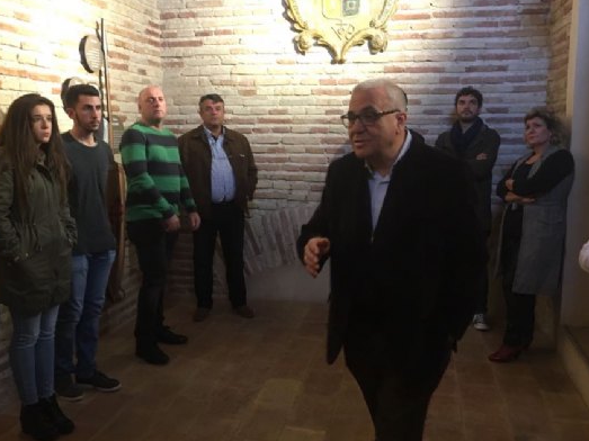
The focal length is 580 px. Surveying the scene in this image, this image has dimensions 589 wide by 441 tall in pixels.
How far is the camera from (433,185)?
2.09 m

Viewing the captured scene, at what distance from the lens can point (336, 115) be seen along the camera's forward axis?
17.2 feet

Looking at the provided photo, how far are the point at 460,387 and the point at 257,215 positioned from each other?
258 cm

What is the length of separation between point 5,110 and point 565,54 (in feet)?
12.8

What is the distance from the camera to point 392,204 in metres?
2.07

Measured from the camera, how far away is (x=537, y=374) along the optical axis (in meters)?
3.87

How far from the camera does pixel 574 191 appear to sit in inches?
156

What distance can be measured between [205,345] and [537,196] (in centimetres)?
261

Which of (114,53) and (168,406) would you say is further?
(114,53)

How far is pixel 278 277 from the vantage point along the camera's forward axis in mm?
5588

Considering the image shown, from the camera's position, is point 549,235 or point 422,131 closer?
point 549,235

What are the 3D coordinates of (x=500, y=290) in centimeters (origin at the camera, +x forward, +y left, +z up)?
(498, -177, -60)

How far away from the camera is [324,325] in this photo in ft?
16.2

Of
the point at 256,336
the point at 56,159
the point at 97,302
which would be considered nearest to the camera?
the point at 56,159

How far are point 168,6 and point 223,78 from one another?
858 millimetres

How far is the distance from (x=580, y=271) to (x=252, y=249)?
2.84 metres

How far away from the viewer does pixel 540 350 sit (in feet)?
14.0

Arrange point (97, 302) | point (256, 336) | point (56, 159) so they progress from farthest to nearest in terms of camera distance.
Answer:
1. point (256, 336)
2. point (97, 302)
3. point (56, 159)

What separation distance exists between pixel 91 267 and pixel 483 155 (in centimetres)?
299

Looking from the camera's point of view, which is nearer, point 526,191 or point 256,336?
point 526,191

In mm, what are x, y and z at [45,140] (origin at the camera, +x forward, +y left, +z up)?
(2867, 1251, 405)

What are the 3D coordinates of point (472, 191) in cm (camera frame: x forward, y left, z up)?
(213, -65, 11)

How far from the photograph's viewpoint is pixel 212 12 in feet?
17.5
